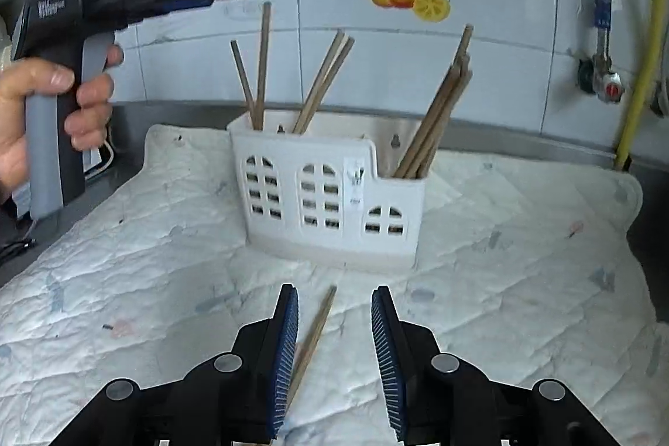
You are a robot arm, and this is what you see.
For a two-finger grasp, how wide is the basket? Use centimetres.
In reality, the basket is 18.5 centimeters wide.
Estimate the distance from the camera to the yellow hose. Use centimetres.
From the lens, the yellow hose is about 33.2 centimeters away.
Work out how far the white quilted cloth at pixel x=525, y=282 is from the yellow hose at pixel x=629, y=129. Use centimetres.
The straight-line distance between the white quilted cloth at pixel x=525, y=282 and the yellow hose at pixel x=629, y=129 is 24.9 centimeters.
What's the depth to the white quilted cloth? Use centimetres.
The white quilted cloth is at a depth of 33.5 centimeters.
How much distance separates the camera from the basket? Use centimetres.
From the viewpoint of this photo, the basket is 34.1 centimeters away.
